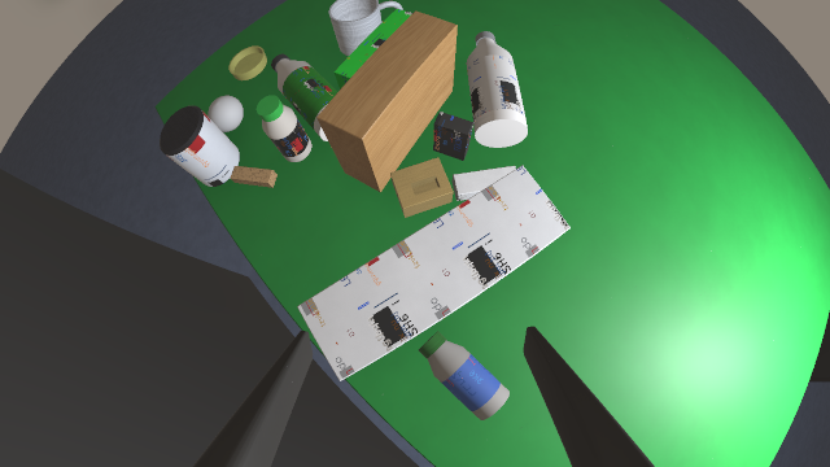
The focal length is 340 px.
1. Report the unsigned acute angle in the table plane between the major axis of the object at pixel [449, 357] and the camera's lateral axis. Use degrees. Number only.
46
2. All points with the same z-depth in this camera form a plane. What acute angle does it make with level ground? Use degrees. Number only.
16
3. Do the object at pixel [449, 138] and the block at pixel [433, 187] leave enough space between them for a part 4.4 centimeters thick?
no
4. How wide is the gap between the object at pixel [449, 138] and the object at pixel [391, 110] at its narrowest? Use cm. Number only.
2.4
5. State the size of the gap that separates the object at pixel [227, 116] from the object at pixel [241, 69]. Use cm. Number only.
6.2
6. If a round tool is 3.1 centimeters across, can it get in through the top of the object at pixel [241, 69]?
yes
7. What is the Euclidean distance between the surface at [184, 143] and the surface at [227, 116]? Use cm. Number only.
10.7
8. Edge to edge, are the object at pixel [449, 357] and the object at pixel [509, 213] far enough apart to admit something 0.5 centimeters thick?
yes
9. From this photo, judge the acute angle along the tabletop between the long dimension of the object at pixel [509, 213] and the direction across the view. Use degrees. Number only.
33
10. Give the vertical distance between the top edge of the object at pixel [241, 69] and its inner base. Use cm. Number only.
1.4
